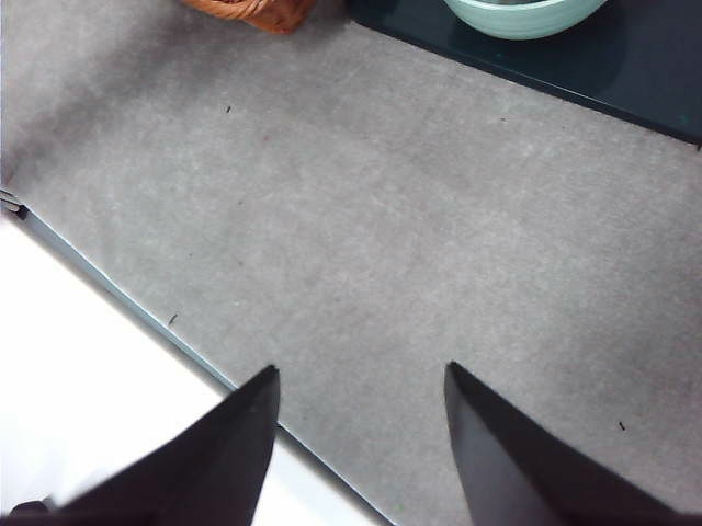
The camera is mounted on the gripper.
Q1. Could you tell me how far to the left or right the bowl at (520, 16) is from the fingers in cm? Answer in a sentence.
A1. To be in line with the bowl at (520, 16), the fingertips should slide 8.1 cm to the right.

Q2. Do the fingers need to come up or go down in the wrist cam's view to aim at the bowl at (520, 16)? Answer in a sentence.
A2. In the wrist camera frame, the gripper points at the bowl at (520, 16) by going up.

Q3. how far forward along the gripper's axis is the bowl at (520, 16) relative to the finger tips
Answer in cm. Answer in a sentence.
A3. Counting only the direction the gripper points, the bowl at (520, 16) is ahead of the jaw tips by 17.6 cm.

